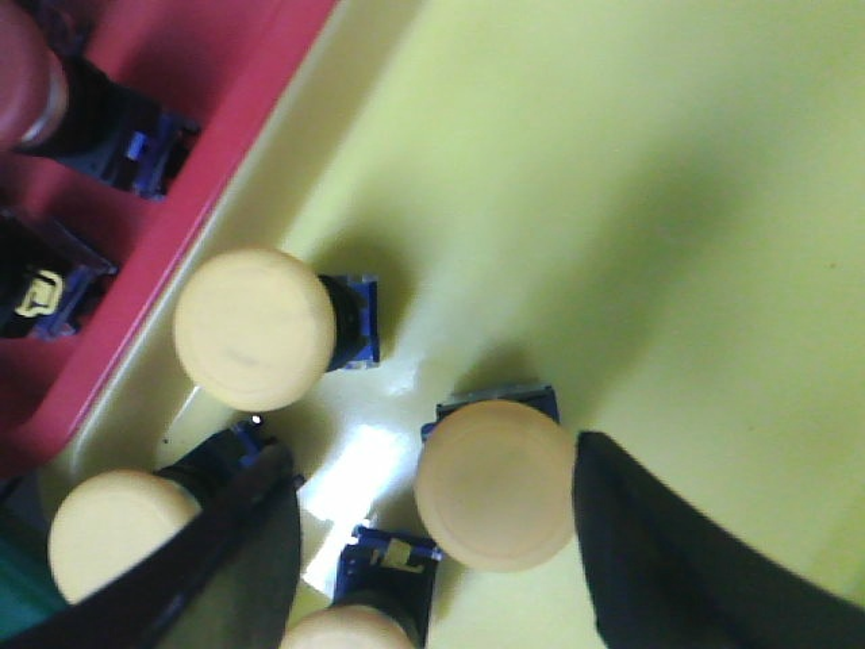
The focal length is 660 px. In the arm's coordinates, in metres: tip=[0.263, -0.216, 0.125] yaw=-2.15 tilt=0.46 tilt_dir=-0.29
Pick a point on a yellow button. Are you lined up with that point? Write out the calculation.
Yellow button: pixel (493, 479)
Spot straight below the gripper: (467, 459)
Offset right in the picture ≈ 0.006 m
Offset up in the picture ≈ -0.004 m
Picture right, in the arm's axes = (cos(yaw), sin(yaw)) = (cos(-2.15), sin(-2.15)) = (-0.547, -0.837)
Picture up, in the arm's axes = (-sin(yaw), cos(yaw)) = (0.837, -0.547)
Move = offset right * picture right + offset up * picture up = 0.006 * (-0.547, -0.837) + (-0.004) * (0.837, -0.547) = (-0.007, -0.003) m
Target = tip + move = (0.263, -0.216) + (-0.007, -0.003) = (0.256, -0.219) m
Distance to move = sqrt((-0.007)^2 + (-0.003)^2) = 0.008 m
Lined up (within 0.02 m)? 0.008 < 0.02, so yes
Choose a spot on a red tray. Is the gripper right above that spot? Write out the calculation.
Red tray: pixel (218, 61)
Spot straight below the gripper: (467, 459)
Offset right in the picture ≈ -0.089 m
Offset up in the picture ≈ 0.128 m
Picture right, in the arm's axes = (cos(yaw), sin(yaw)) = (cos(-2.15), sin(-2.15)) = (-0.547, -0.837)
Picture up, in the arm's axes = (-sin(yaw), cos(yaw)) = (0.837, -0.547)
Move = offset right * picture right + offset up * picture up = -0.089 * (-0.547, -0.837) + 0.128 * (0.837, -0.547) = (0.156, 0.004) m
Target = tip + move = (0.263, -0.216) + (0.156, 0.004) = (0.419, -0.212) m
Distance to move = sqrt(0.156^2 + 0.004^2) = 0.156 m
Lined up (within 0.02 m)? 0.156 >= 0.02, so no
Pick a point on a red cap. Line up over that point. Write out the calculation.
Red cap: pixel (25, 54)
Spot straight below the gripper: (467, 459)
Offset right in the picture ≈ -0.098 m
Offset up in the picture ≈ 0.096 m
Picture right, in the arm's axes = (cos(yaw), sin(yaw)) = (cos(-2.15), sin(-2.15)) = (-0.547, -0.837)
Picture up, in the arm's axes = (-sin(yaw), cos(yaw)) = (0.837, -0.547)
Move = offset right * picture right + offset up * picture up = -0.098 * (-0.547, -0.837) + 0.096 * (0.837, -0.547) = (0.134, 0.030) m
Target = tip + move = (0.263, -0.216) + (0.134, 0.030) = (0.397, -0.186) m
Distance to move = sqrt(0.134^2 + 0.030^2) = 0.137 m
Lined up before the move (within 0.02 m)? 0.137 >= 0.02, so no
